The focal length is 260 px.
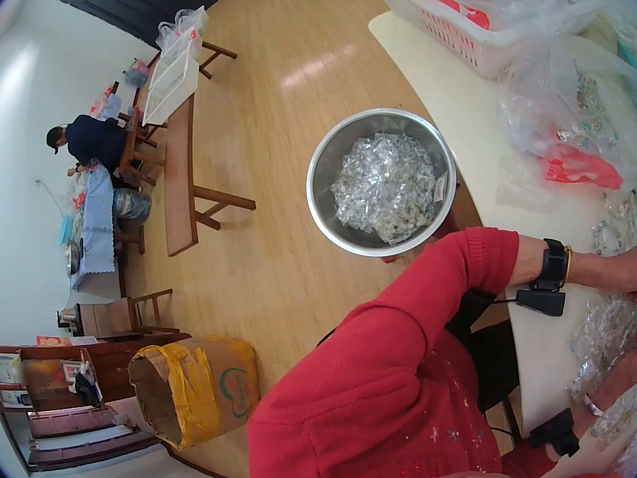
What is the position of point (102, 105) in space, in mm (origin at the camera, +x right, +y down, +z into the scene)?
(-2457, -1493, 1847)

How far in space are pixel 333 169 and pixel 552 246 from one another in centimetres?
60.1

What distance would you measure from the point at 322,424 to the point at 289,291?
4.150 ft

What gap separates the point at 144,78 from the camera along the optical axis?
140.14 inches

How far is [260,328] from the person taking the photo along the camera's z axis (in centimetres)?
145.5

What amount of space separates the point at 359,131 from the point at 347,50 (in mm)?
1154

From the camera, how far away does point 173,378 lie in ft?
2.968

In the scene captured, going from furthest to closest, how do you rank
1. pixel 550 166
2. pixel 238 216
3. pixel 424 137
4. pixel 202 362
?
pixel 238 216
pixel 202 362
pixel 424 137
pixel 550 166

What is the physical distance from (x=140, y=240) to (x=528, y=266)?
9.832ft

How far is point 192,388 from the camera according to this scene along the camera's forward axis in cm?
94.3

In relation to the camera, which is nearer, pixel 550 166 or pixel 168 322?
pixel 550 166

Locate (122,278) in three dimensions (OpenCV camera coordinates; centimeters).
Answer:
(-230.9, 47.3, 237.9)

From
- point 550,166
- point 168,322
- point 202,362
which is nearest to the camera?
point 550,166

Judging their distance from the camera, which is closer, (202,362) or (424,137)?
(424,137)

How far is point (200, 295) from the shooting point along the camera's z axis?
1749 mm

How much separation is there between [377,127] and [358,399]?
69.3 cm

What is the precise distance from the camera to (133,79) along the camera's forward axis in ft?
10.531

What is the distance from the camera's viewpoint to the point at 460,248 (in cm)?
25.6

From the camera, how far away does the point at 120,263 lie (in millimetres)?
2382

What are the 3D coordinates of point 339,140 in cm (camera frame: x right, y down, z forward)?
(6.0, -28.3, 70.3)

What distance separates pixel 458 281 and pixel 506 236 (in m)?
0.082

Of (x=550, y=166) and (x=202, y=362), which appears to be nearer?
(x=550, y=166)

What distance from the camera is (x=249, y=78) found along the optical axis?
183.9cm
